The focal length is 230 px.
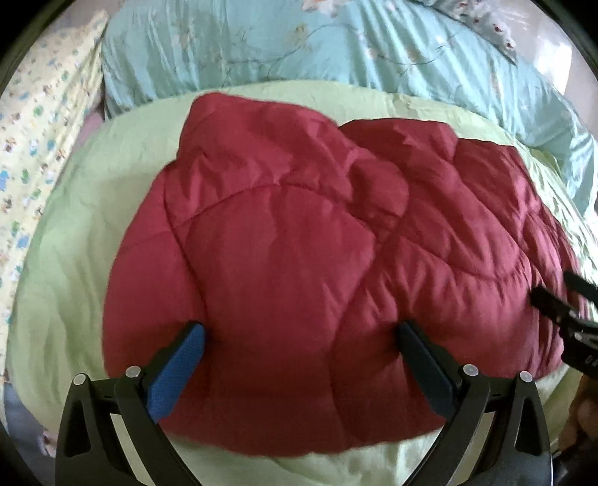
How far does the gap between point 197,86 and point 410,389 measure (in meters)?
0.698

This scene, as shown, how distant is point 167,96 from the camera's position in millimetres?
455

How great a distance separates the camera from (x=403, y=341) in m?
0.103

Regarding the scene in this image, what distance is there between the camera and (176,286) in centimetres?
12.8

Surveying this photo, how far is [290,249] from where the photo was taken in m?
0.137

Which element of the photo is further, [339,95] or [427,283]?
[339,95]

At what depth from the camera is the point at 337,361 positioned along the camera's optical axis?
0.367 ft

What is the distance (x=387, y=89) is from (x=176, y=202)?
580mm

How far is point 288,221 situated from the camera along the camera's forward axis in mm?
147

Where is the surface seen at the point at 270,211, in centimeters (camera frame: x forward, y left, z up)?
(15.0, 1.9, 2.7)

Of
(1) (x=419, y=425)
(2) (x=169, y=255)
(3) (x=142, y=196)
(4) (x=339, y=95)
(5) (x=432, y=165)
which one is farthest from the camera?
(4) (x=339, y=95)

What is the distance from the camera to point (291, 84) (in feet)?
1.470

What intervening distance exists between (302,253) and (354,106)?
462 mm

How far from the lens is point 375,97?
445 millimetres

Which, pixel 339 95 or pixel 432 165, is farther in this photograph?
pixel 339 95

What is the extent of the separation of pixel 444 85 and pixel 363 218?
2.067 feet

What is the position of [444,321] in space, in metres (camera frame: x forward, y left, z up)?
(0.116, -0.086, -0.040)

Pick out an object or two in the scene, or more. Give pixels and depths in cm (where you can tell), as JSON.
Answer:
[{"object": "yellow patterned cloth", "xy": [34, 142]}, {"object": "light green sheet", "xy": [75, 262]}, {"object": "dark red quilted padded garment", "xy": [299, 262], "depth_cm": 13.4}]
